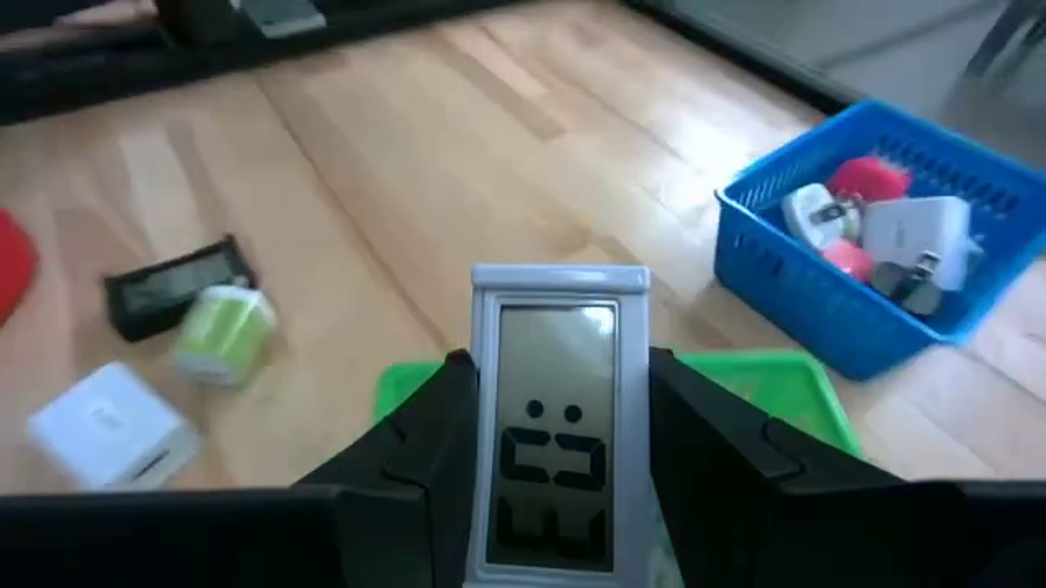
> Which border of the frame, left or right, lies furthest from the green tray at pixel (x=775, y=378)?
left
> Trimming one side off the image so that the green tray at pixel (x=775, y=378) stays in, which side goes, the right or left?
left
